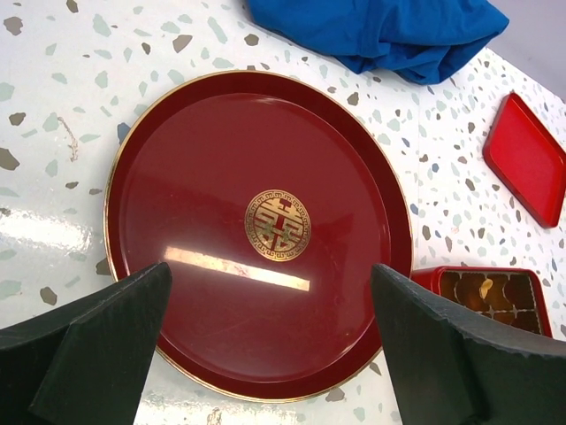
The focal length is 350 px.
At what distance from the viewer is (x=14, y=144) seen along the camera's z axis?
0.253 m

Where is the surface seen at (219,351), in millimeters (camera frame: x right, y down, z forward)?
(-56, 111, 281)

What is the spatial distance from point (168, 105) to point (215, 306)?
177mm

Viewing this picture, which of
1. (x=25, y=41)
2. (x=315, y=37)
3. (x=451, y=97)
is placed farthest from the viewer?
(x=451, y=97)

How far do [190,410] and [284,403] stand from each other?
0.073 metres

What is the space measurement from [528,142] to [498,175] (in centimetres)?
13.6

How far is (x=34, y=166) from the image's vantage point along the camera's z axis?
0.837 feet

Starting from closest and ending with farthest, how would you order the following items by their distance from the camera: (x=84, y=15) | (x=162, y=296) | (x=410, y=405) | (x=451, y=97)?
1. (x=410, y=405)
2. (x=162, y=296)
3. (x=84, y=15)
4. (x=451, y=97)

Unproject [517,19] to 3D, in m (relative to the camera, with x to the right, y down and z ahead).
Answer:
(0.401, -0.343, 0.597)

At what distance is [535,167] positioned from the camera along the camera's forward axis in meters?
0.589

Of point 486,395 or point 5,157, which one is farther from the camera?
point 5,157

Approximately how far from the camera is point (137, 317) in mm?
113

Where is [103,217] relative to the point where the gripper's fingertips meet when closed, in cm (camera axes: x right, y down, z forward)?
(-12.5, -2.3, 9.8)

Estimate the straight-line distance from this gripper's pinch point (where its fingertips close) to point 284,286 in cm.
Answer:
17.7

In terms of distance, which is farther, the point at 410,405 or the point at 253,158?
the point at 253,158

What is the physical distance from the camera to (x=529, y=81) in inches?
26.18

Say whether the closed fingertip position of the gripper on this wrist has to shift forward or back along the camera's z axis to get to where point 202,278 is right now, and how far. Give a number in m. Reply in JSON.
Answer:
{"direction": "forward", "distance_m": 0.141}

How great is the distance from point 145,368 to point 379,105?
417 millimetres

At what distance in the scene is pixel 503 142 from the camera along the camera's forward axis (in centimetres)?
56.1

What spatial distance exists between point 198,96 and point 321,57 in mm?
180

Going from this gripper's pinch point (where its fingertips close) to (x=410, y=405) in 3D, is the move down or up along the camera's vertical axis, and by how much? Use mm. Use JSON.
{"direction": "down", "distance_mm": 33}

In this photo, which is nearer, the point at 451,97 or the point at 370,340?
the point at 370,340

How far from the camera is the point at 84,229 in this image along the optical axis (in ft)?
0.853

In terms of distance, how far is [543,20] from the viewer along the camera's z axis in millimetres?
595

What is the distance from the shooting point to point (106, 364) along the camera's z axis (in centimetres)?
9.4

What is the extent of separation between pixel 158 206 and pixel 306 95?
19.4 cm

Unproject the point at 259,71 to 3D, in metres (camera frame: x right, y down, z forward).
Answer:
(-0.029, -0.142, 0.338)
